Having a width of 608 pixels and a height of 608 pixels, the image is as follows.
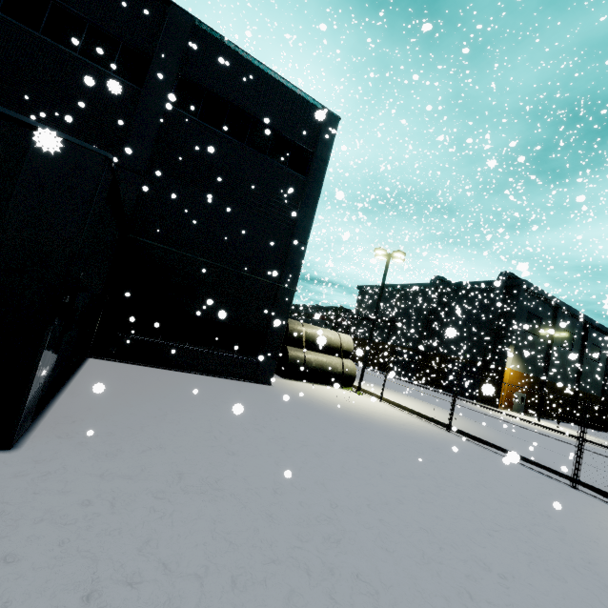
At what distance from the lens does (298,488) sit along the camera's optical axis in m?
5.89

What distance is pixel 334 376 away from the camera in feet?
67.0

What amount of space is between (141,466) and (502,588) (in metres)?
5.94

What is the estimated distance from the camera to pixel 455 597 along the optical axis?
4040 mm

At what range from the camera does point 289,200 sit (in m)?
15.9

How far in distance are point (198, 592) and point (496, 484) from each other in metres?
9.31

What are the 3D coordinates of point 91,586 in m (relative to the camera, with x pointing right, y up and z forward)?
(-2.07, -2.75, 2.97)

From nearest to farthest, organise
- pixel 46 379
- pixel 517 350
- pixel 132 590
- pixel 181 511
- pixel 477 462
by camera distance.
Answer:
pixel 132 590, pixel 181 511, pixel 46 379, pixel 477 462, pixel 517 350

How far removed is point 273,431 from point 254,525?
4344 mm

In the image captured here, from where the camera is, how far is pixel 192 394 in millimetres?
10466

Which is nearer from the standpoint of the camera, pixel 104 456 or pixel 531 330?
pixel 104 456

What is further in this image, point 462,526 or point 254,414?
point 254,414

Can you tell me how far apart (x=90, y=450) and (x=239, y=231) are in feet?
36.8

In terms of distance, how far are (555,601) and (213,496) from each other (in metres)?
5.32

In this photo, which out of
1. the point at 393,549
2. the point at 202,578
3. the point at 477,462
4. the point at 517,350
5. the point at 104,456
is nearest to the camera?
the point at 202,578

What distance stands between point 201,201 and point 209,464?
37.7ft

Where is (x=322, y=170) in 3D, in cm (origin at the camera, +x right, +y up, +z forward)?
(100, 729, 1659)

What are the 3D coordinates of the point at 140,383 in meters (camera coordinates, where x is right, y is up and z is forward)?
(-5.45, -2.65, 10.16)

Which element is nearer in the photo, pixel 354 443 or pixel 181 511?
pixel 181 511

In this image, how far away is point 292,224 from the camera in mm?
16047

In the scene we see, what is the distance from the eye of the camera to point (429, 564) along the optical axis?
459cm

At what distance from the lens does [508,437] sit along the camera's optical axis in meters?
17.1

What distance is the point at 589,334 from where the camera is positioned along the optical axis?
4653 centimetres
